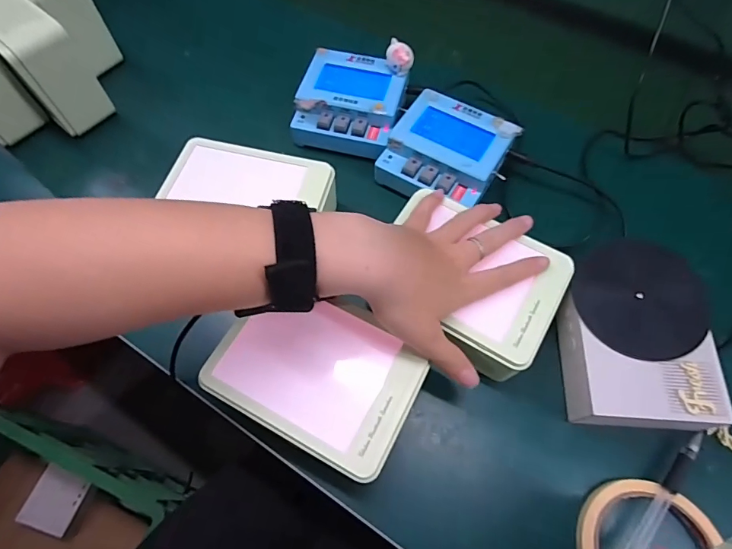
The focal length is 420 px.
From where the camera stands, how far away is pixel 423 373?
0.295 metres

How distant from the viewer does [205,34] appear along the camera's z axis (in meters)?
0.568

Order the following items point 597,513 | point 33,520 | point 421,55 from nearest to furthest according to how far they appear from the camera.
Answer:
point 597,513, point 421,55, point 33,520

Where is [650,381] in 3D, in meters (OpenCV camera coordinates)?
(0.200, 0.075, 0.297)

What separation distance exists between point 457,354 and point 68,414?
40.24 inches

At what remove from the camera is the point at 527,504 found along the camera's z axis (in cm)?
30.4

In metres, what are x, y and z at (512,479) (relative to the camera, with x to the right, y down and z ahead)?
(0.108, 0.151, 0.312)

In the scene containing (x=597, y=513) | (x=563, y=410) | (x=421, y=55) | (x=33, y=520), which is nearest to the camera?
(x=597, y=513)

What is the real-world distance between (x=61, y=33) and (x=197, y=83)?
15.1 cm

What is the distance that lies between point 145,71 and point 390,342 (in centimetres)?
44.7

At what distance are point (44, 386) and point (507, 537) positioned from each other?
1.064 m

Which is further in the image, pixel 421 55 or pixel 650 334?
pixel 421 55

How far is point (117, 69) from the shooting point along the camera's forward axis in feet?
1.618

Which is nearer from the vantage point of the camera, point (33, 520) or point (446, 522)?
point (446, 522)

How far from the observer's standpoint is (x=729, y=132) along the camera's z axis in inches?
15.74

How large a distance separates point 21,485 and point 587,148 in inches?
43.28

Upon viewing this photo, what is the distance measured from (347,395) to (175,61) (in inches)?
18.41

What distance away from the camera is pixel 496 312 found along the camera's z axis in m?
0.305

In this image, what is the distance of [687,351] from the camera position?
11.97 inches

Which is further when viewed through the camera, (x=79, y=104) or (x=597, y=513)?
(x=79, y=104)

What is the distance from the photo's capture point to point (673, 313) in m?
0.311

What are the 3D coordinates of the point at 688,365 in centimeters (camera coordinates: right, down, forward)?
(22.7, 6.4, 29.8)

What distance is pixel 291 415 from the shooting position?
31.9 centimetres
